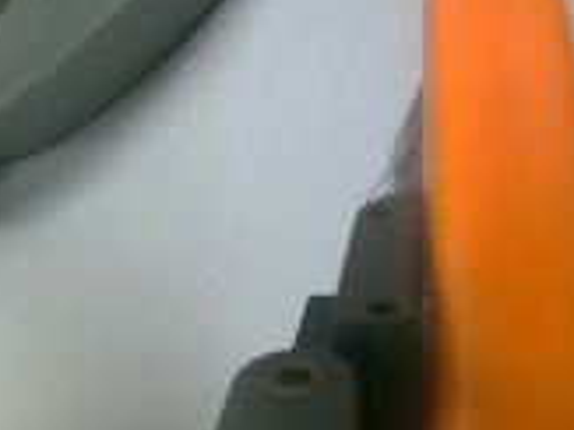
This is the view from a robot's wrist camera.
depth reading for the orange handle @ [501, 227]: 85 mm
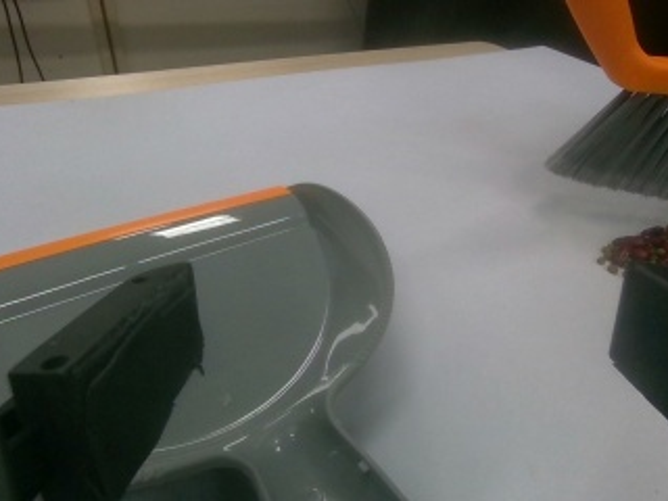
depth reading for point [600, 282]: 230 mm
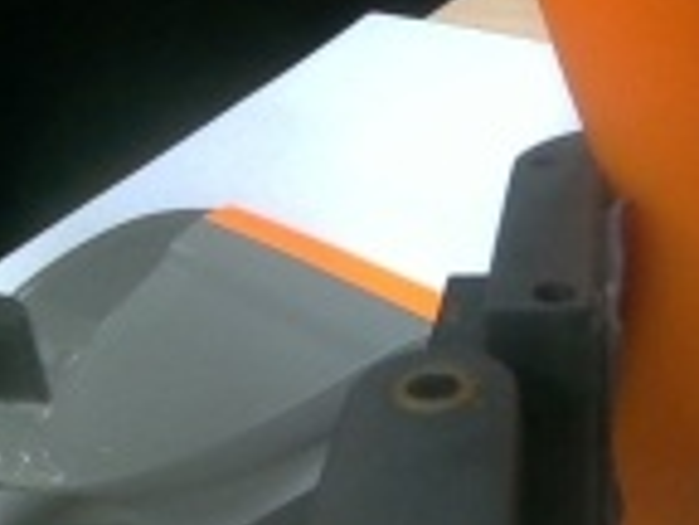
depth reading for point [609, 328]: 76 mm
